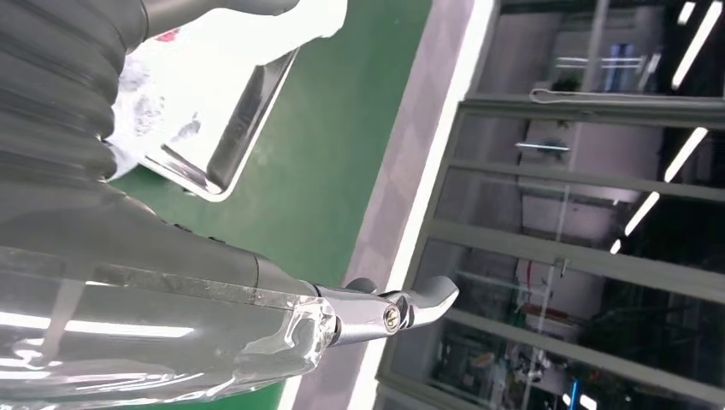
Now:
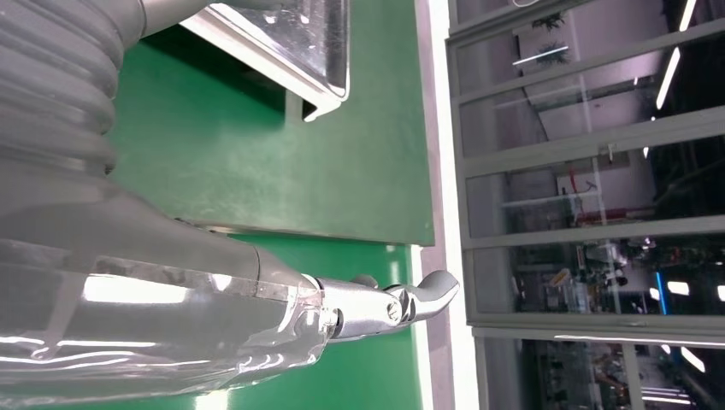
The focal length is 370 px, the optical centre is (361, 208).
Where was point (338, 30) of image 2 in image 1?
[248, 118]
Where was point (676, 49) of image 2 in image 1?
[656, 193]
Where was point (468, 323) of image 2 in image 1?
[376, 377]
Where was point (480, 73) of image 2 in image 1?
[479, 146]
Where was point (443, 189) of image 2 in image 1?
[402, 241]
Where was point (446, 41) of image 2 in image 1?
[459, 103]
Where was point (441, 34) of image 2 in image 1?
[457, 95]
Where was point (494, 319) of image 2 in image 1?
[403, 384]
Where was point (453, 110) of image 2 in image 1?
[441, 168]
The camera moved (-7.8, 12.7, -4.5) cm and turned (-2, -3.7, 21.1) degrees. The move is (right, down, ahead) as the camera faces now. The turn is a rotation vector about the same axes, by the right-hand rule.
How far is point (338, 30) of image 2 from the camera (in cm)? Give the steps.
Same point in image 1: (248, 118)
Lens distortion: small
Without the rotation = (248, 118) rotated by (2, 3.7, -21.1) degrees = (246, 148)
Parallax in y = 148 − 30 = 118 px
Pixels from centre = 148 − 208 = -60 px
Depth = (focal length × move down − pixels from centre × move ahead) / parallax = (370 × 12.7 − (-60) × (-4.5)) / 118 = (4699 − 270) / 118 = 4429 / 118 = 37.5 cm
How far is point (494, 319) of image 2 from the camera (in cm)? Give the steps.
Same point in image 1: (403, 384)
Lens distortion: small
Without the rotation = (403, 384) rotated by (2, 3.7, -21.1) degrees = (485, 340)
Parallax in y = 340 − 319 = 21 px
Pixels from centre = 340 − 208 = 132 px
Depth = (focal length × move down − pixels from centre × move ahead) / parallax = (370 × 12.7 − 132 × (-4.5)) / 21 = (4699 − (-594)) / 21 = 5293 / 21 = 252.0 cm
